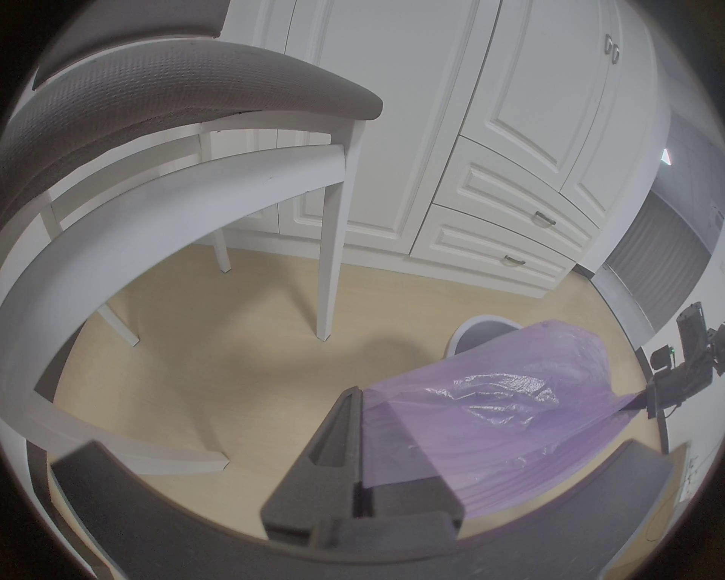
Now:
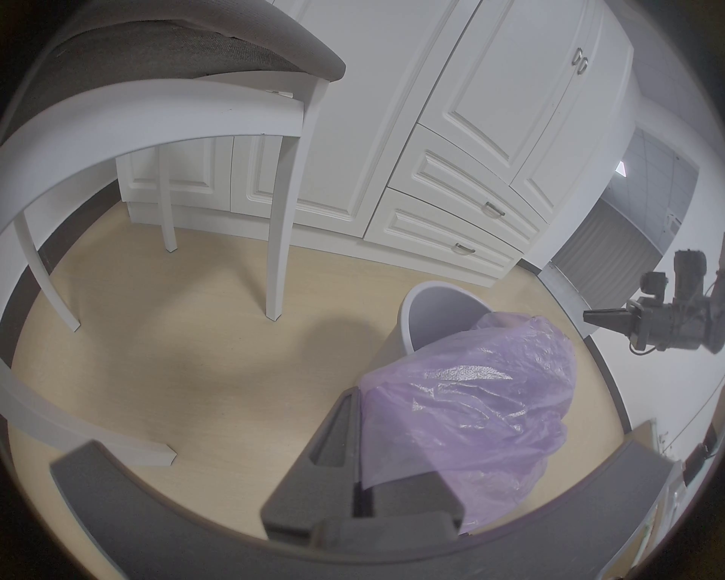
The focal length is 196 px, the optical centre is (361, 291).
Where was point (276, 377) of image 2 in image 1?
[325, 395]
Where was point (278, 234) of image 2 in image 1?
[328, 269]
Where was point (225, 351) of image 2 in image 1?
[279, 369]
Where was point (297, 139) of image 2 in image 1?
[341, 184]
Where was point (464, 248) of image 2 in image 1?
[513, 260]
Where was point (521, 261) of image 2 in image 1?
[576, 266]
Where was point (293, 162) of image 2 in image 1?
[339, 204]
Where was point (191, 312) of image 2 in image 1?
[247, 331]
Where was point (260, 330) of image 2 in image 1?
[311, 349]
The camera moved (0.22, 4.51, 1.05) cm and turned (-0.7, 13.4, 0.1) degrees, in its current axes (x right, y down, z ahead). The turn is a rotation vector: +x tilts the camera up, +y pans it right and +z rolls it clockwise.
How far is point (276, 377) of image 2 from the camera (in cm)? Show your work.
Same point in image 1: (325, 395)
Lens distortion: too large to triangulate
Depth ≈ 32.3 cm
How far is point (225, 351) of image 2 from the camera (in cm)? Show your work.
Same point in image 1: (279, 369)
Lens distortion: too large to triangulate
Depth ≈ 31.4 cm
